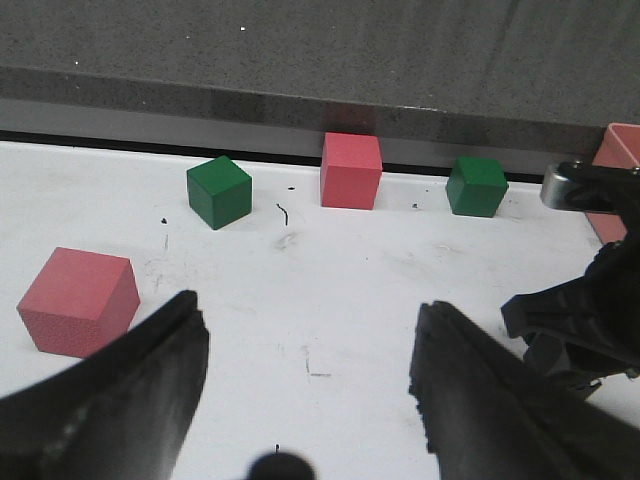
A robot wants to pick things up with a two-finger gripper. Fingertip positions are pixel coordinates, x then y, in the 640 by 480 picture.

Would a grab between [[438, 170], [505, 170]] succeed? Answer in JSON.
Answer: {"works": false, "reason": "slips"}

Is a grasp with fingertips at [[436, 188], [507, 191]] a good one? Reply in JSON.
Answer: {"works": true}

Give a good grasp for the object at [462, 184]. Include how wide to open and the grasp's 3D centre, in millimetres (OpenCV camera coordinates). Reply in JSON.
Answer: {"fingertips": [[437, 186], [509, 194]], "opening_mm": 85, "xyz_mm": [177, -32, 571]}

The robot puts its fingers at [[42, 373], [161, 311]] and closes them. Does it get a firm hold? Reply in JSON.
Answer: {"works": false, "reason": "slips"}

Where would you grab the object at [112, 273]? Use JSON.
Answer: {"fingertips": [[22, 332], [138, 278]]}

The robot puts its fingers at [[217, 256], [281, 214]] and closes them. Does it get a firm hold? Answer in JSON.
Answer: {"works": false, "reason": "misses"}

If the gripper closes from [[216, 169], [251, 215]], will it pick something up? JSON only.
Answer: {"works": true}

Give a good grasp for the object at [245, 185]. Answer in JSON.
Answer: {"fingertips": [[176, 200], [256, 189]]}

